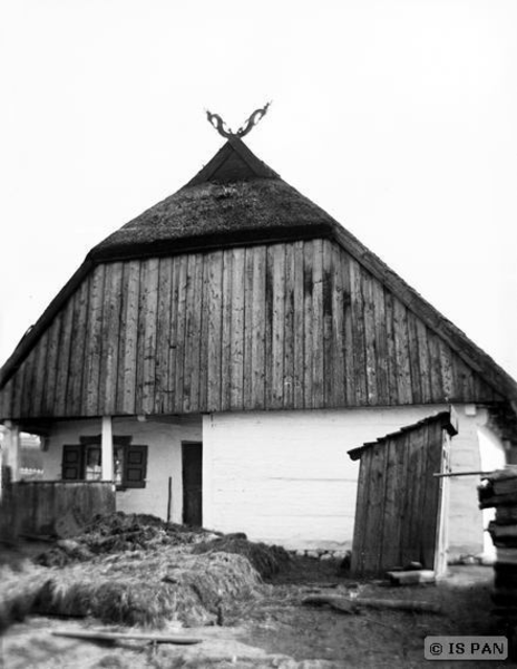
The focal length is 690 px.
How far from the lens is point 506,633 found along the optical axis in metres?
6.06

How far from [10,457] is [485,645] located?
477 inches

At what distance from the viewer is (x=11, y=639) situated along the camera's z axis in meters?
5.38

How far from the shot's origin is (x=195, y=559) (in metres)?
8.38

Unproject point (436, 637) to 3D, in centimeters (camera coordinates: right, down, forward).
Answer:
(156, 265, 604)

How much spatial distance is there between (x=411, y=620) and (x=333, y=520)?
567 centimetres

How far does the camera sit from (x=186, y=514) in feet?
49.9

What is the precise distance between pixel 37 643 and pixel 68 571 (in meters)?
2.45

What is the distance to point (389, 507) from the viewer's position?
970 cm

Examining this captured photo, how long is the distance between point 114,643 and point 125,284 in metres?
10.1

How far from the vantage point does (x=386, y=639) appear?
20.5ft

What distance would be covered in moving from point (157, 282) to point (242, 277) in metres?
1.93

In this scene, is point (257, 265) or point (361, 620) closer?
point (361, 620)

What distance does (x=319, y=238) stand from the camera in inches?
546

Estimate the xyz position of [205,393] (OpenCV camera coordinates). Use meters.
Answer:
(-1.05, 1.16, 13.66)

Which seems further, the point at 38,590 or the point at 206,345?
the point at 206,345

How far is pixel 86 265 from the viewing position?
15.3m

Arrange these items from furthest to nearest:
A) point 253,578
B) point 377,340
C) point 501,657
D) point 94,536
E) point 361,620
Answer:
point 377,340 → point 94,536 → point 253,578 → point 361,620 → point 501,657

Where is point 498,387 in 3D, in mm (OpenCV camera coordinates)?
(4058, 895, 11641)

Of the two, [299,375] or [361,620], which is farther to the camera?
[299,375]

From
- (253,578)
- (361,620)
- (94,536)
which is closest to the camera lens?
(361,620)

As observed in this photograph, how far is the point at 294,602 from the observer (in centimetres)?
752

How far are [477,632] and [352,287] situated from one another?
786 centimetres
